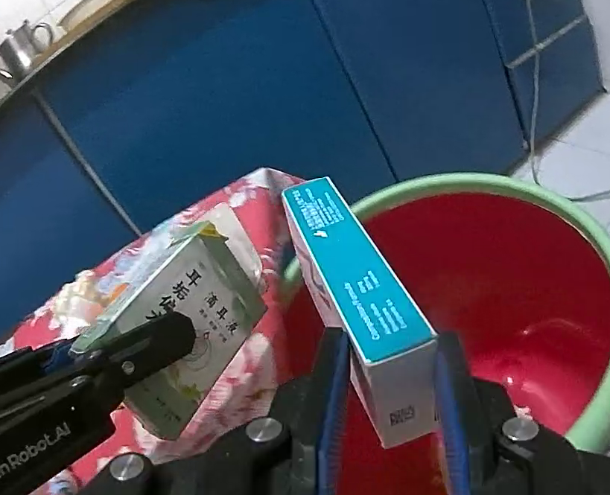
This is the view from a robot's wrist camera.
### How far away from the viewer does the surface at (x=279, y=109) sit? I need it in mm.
771 mm

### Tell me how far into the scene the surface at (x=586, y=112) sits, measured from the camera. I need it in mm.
1106 mm

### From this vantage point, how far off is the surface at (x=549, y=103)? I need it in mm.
1032 mm

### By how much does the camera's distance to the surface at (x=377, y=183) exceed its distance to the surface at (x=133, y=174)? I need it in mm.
203 mm

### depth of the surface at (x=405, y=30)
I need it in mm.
802 mm

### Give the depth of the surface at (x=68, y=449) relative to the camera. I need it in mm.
108 mm

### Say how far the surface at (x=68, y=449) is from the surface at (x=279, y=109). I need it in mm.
725 mm

